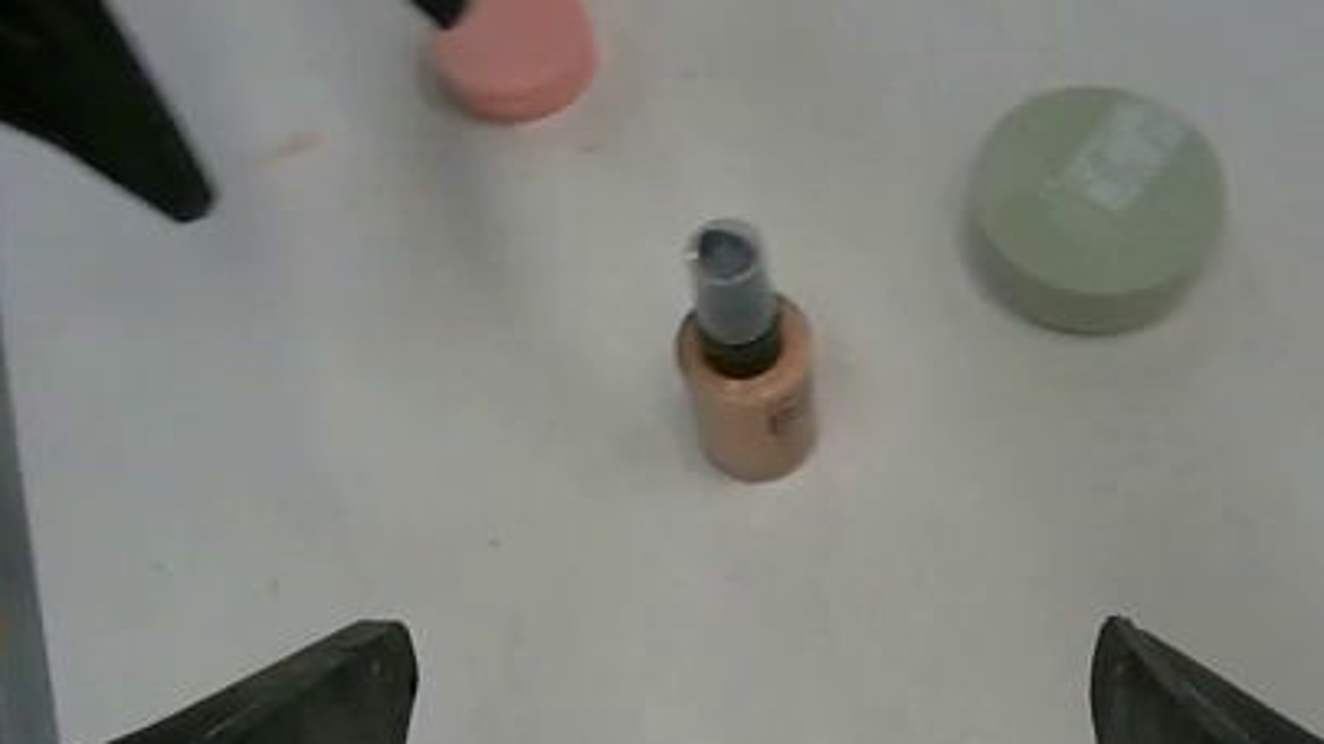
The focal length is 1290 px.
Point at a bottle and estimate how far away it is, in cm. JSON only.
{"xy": [745, 365], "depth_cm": 33.3}
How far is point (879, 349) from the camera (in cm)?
40.0
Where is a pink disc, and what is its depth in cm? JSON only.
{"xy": [516, 40], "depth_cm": 43.3}
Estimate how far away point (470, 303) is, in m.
0.415
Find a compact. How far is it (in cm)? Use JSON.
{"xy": [1092, 204], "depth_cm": 38.3}
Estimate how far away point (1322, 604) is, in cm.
36.1
